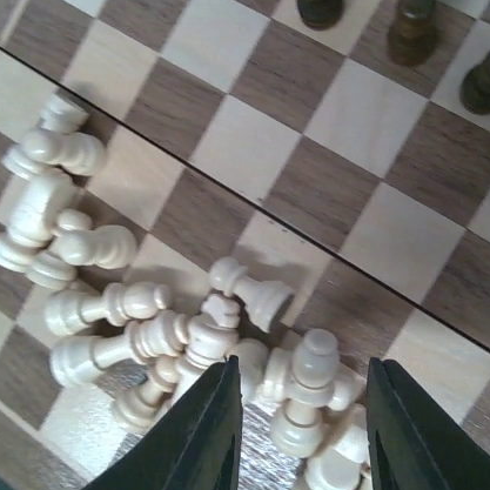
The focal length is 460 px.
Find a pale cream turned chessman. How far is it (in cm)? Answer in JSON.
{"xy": [72, 311], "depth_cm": 15.5}
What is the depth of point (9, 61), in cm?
17.8
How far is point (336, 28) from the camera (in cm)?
15.3
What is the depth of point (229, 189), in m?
0.159
